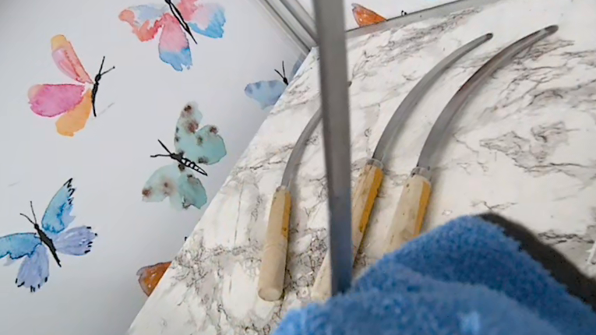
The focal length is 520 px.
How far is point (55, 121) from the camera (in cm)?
67.4
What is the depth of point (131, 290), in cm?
73.5
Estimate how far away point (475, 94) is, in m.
0.454
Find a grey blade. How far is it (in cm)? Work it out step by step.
Pixel: (435, 72)
Edges: (372, 154), (470, 40)
Apparent span = sqrt((470 - 372)^2 + (154 - 40)^2) = 150 px
Physical span ≈ 14.0 cm
Distance = focal length * physical span / apparent span = 520 * 14.0 / 150 = 48.5 cm
